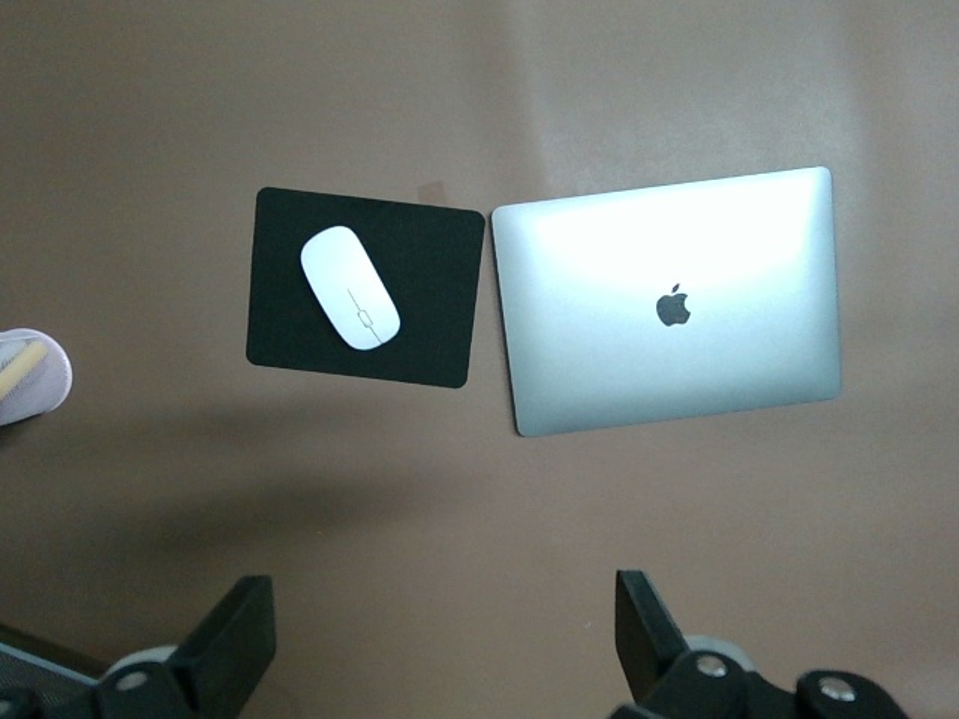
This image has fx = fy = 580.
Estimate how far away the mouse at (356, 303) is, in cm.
50.3
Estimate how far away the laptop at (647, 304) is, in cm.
52.5
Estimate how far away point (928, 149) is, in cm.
51.2
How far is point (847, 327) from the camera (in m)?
0.534
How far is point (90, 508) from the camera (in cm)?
55.7
